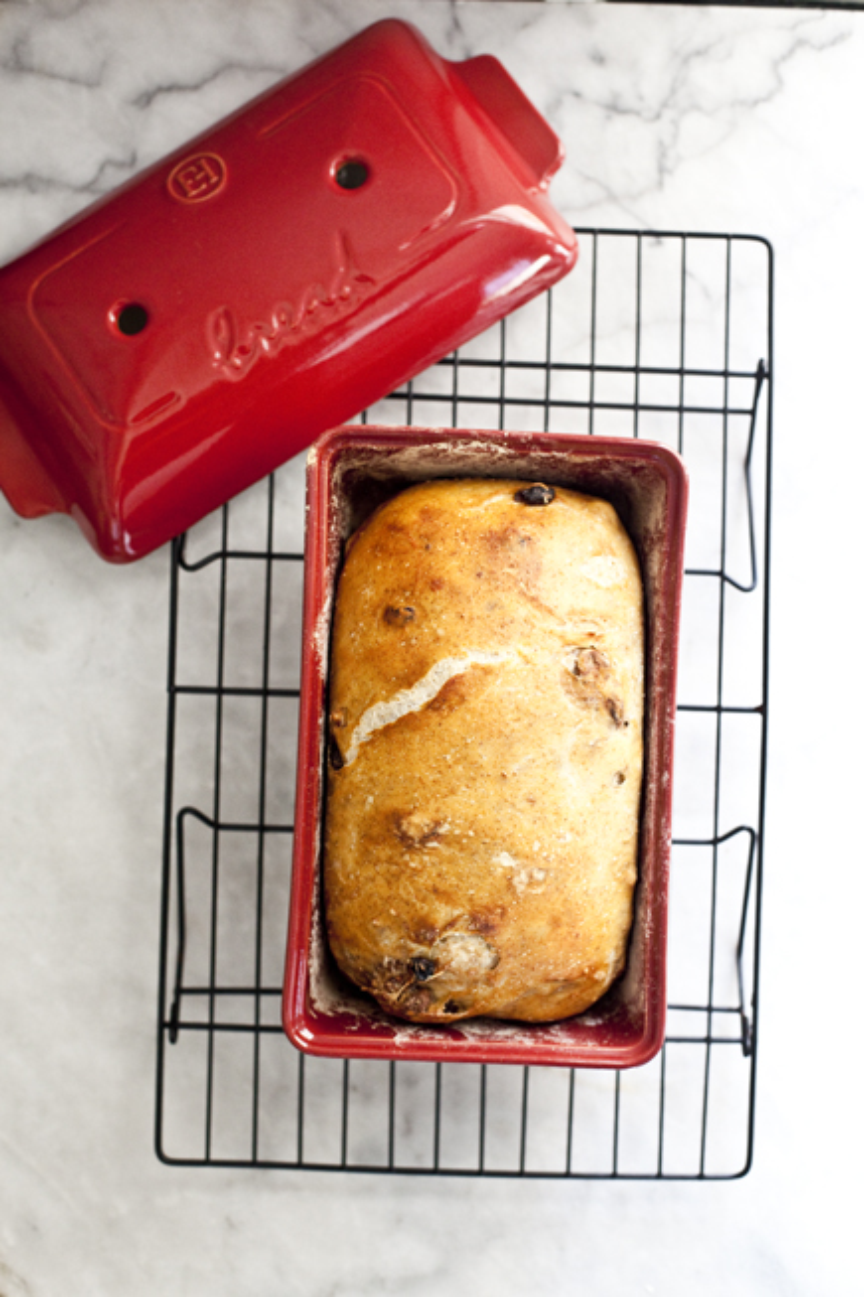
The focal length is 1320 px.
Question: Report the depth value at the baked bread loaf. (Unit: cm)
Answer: Somewhere near 48.3 centimeters.

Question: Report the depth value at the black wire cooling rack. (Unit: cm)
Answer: Somewhere near 62.8 centimeters.

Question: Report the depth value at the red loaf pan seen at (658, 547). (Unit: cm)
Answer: Somewhere near 51.6 centimeters.

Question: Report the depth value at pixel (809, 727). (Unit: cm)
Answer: Somewhere near 63.4 centimeters.

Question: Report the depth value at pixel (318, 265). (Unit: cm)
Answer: Somewhere near 55.5 centimeters.

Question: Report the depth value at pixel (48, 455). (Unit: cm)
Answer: Somewhere near 58.8 centimeters.

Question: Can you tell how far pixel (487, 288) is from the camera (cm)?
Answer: 56.9 centimeters from the camera.

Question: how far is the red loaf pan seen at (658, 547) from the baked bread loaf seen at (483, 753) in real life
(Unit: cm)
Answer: About 11.0 centimeters apart.

